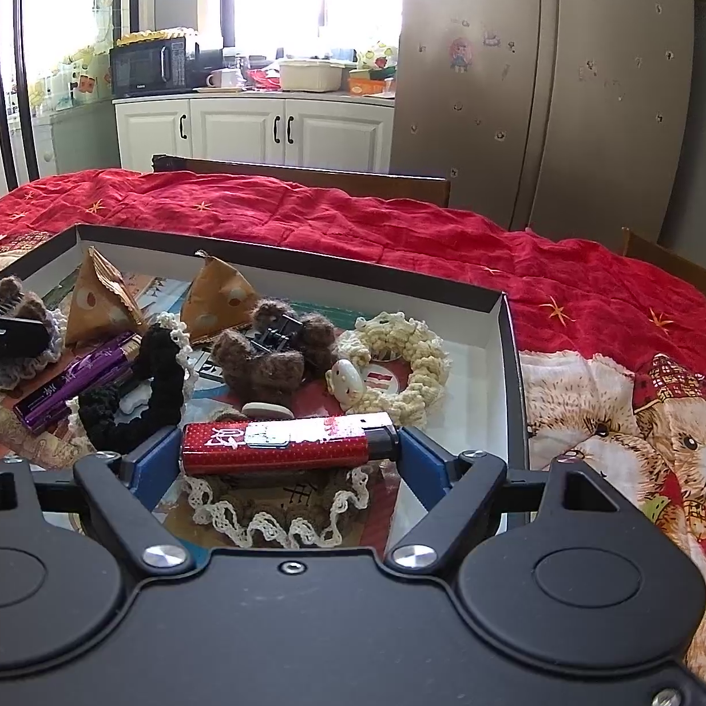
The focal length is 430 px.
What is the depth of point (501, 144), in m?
1.019
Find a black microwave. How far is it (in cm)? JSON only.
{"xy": [146, 67], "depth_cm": 161.5}
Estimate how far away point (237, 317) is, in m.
0.239
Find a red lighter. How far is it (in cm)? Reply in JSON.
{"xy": [343, 439], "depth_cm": 13.7}
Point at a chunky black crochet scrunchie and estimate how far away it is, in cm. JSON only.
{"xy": [98, 406], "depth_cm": 16.9}
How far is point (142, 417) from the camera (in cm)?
16.9
